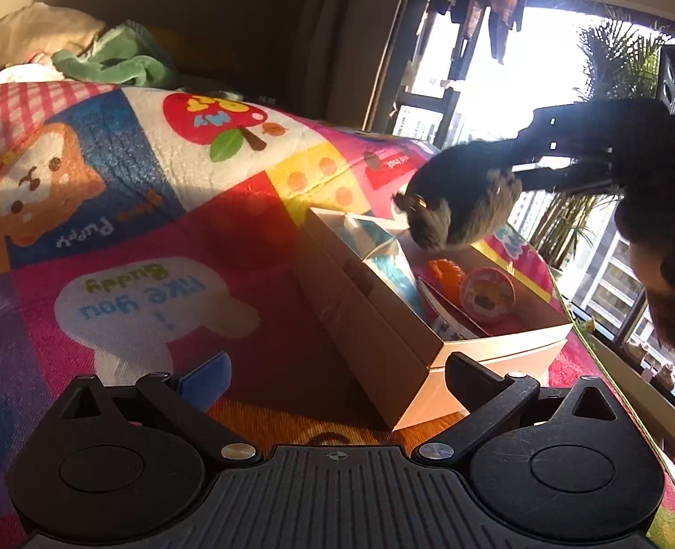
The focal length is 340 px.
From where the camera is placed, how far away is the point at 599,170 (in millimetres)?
123

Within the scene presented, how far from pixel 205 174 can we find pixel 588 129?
1.098 feet

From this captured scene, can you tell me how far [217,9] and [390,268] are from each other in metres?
0.98

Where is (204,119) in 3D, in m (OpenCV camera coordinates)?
(-0.149, -0.174, 0.329)

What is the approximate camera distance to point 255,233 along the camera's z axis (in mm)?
345

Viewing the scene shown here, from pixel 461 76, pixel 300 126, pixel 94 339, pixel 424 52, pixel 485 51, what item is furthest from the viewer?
pixel 424 52

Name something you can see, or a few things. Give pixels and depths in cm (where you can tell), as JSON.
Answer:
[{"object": "potted palm", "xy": [613, 61]}, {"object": "play mat", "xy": [125, 227], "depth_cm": 28.4}, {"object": "light blue packet", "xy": [383, 256], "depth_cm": 26.5}, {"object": "orange toy", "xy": [446, 272], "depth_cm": 33.3}]

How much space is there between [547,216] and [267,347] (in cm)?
186.8

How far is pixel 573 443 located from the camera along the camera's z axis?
5.3cm

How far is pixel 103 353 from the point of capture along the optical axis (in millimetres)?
161

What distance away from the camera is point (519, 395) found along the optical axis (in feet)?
0.26

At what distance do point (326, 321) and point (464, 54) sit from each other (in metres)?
2.92

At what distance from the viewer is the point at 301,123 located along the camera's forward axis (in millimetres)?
410

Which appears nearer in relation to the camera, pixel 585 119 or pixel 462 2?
pixel 585 119

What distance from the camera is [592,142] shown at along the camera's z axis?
0.11 meters

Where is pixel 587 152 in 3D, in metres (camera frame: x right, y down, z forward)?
(0.119, -0.058, 0.119)

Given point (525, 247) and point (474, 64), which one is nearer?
point (525, 247)

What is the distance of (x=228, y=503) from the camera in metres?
0.04
